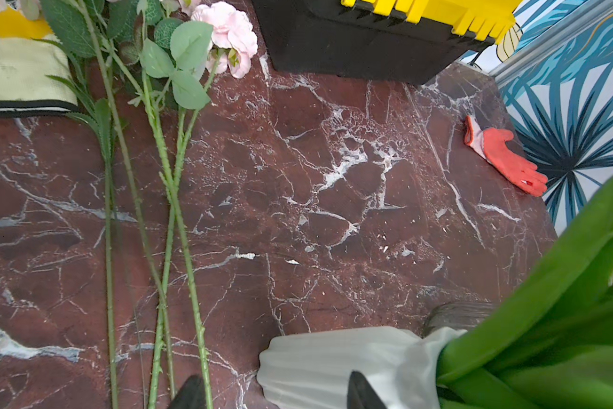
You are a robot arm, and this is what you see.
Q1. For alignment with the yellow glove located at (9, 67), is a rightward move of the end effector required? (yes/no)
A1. no

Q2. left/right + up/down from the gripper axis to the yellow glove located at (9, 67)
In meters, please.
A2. left: 0.219 / up: 0.067

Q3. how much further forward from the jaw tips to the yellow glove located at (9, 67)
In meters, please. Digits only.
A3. 0.219

